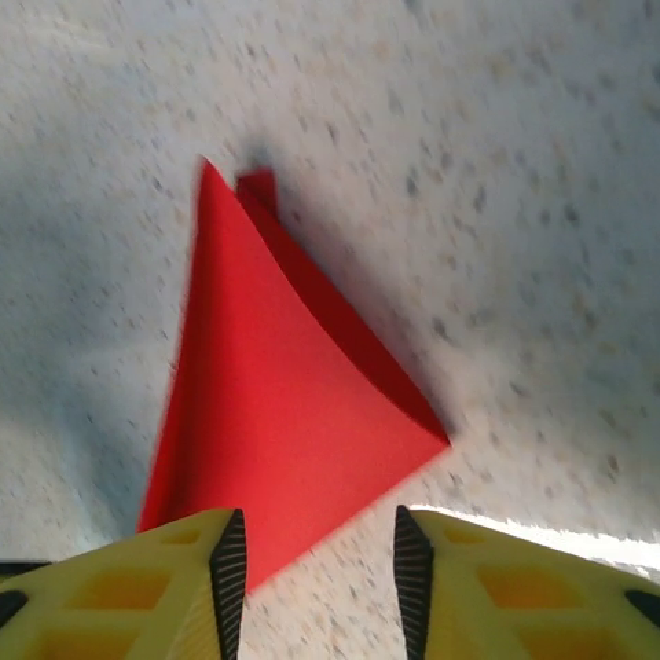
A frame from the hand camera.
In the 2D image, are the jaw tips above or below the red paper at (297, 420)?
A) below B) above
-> A
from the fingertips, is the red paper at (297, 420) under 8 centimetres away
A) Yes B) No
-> A
